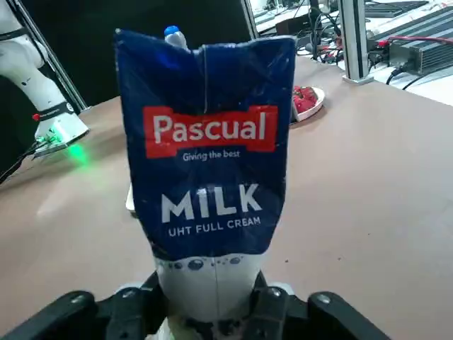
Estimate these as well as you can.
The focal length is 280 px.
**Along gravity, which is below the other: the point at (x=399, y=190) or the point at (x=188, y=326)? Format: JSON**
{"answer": "point at (x=399, y=190)"}

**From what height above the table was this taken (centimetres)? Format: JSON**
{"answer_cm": 25.9}

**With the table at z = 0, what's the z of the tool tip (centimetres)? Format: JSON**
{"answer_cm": 14.0}

